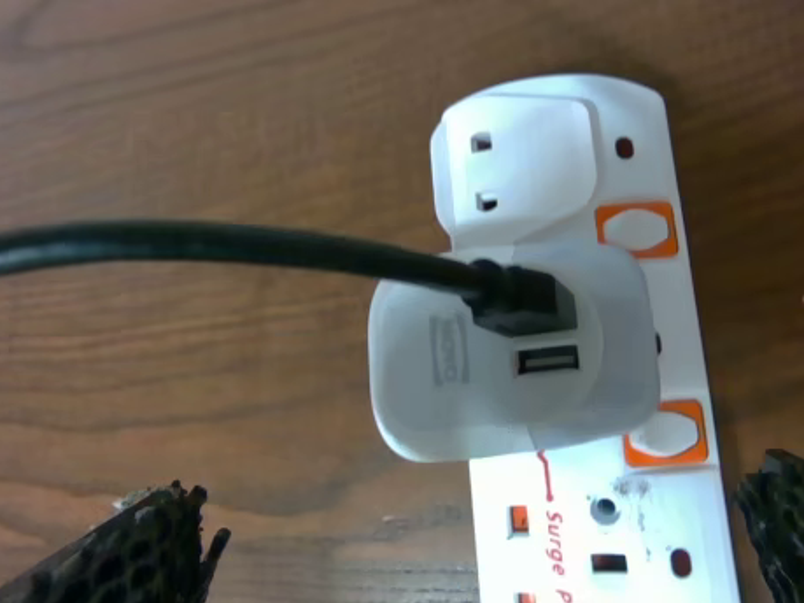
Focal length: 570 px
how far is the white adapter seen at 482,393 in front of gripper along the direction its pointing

~3.6 centimetres

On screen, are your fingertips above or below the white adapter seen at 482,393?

below

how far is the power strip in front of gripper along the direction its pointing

~4.0 centimetres

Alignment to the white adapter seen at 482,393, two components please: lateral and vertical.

right by 0.7 centimetres, then up by 0.3 centimetres

